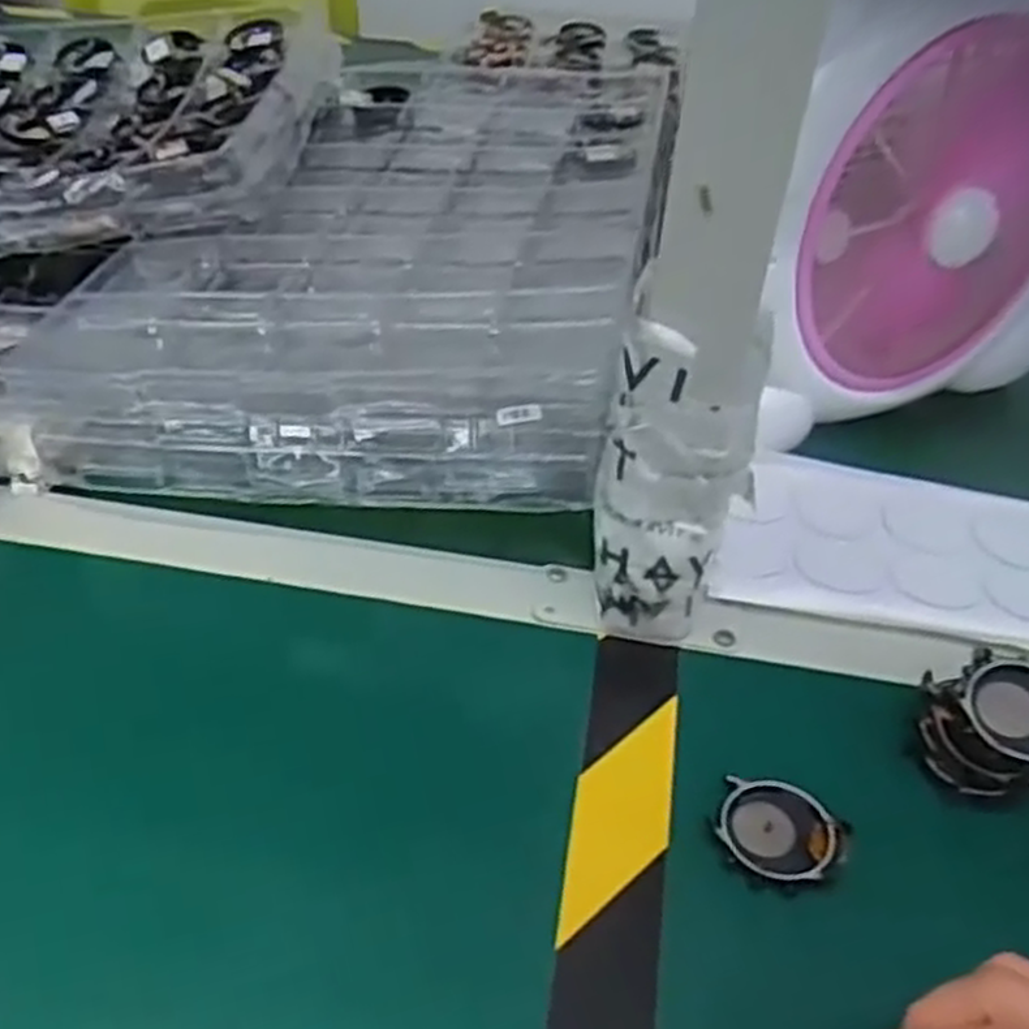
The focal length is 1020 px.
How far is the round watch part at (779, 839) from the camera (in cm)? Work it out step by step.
Opposite edges: (715, 811), (844, 856)
Actual span ≈ 5.6 cm
Apparent span = √((844 − 715)² + (856 − 811)²) = 137 px
Distance = focal length × actual span / apparent span = 1020 × 5.6 / 137 = 41.7 cm
